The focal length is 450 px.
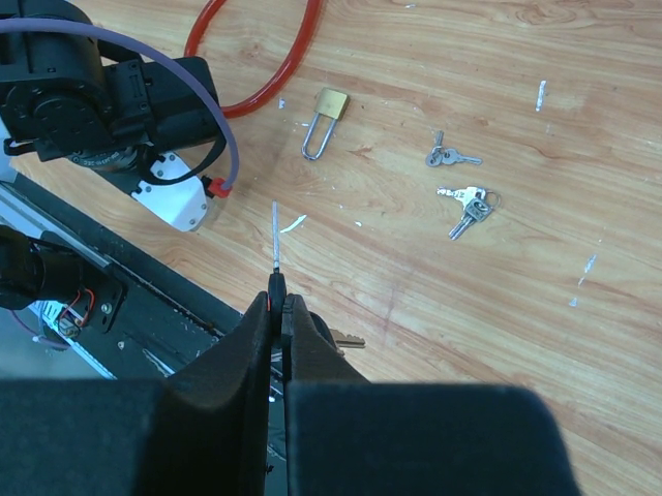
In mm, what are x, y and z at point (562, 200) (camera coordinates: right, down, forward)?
(182, -37, 363)

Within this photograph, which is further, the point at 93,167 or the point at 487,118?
the point at 487,118

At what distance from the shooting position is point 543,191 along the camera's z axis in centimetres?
36.9

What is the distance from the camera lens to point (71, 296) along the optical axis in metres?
0.555

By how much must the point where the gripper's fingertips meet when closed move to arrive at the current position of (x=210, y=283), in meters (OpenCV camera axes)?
(-0.121, 0.022, 0.349)

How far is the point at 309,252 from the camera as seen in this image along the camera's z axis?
17.71 inches

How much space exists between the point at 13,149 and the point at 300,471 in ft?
1.214

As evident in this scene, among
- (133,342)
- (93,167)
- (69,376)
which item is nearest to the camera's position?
(93,167)

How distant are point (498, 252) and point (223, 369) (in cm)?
33.5

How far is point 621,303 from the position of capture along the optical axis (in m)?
0.339

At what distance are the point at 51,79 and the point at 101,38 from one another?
0.053 metres

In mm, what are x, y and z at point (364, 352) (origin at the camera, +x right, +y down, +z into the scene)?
(30, 97, 414)

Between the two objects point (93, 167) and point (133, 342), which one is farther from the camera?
point (133, 342)

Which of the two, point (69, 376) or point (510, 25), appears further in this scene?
point (69, 376)

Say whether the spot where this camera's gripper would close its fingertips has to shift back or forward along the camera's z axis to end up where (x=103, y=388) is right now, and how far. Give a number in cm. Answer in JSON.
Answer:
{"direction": "back", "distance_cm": 11.5}

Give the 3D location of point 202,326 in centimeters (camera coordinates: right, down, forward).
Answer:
(-14.8, 8.9, 50.0)

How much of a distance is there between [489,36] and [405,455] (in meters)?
0.442

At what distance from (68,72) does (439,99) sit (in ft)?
0.992

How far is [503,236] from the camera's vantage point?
378mm

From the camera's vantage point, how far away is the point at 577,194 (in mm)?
359

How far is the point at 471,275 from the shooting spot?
384 millimetres

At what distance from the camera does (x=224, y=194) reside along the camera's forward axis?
44.8 centimetres

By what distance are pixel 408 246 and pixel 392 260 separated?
0.064ft

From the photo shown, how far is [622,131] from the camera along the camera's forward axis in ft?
1.153

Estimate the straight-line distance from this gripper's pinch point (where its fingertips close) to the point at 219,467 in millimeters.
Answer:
94

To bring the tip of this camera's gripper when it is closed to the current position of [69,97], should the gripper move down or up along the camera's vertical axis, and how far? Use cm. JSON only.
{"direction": "up", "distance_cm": 11.1}

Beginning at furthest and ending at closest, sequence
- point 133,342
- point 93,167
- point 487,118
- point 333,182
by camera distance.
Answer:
point 133,342
point 333,182
point 487,118
point 93,167
